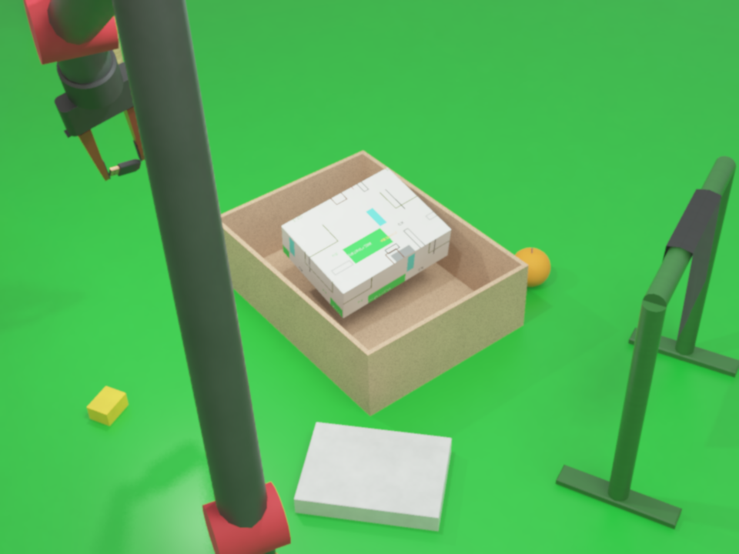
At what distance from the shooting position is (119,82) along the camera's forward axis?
1214mm

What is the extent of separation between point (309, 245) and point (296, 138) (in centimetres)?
53.4

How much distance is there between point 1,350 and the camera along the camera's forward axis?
165.7cm

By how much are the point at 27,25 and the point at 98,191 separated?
0.73 m

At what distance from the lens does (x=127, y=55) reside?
87.0cm

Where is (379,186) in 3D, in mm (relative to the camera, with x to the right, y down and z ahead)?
(15, -141, 1685)

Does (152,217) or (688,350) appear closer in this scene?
(688,350)

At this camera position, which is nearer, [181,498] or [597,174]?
[181,498]

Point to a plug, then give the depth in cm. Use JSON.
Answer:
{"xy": [125, 168], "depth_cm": 139.0}

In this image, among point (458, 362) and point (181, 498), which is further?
point (458, 362)

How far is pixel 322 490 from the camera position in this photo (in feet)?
4.58

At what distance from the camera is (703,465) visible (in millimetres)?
1448

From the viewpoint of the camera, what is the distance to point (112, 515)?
1.41m

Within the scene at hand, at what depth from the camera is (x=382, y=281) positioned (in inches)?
63.39

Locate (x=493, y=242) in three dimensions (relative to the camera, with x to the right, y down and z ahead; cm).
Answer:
(18.7, -5.2, 163.5)

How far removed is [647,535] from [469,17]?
1.44m

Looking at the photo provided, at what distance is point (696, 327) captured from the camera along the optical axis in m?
1.56

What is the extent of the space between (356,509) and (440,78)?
1141mm
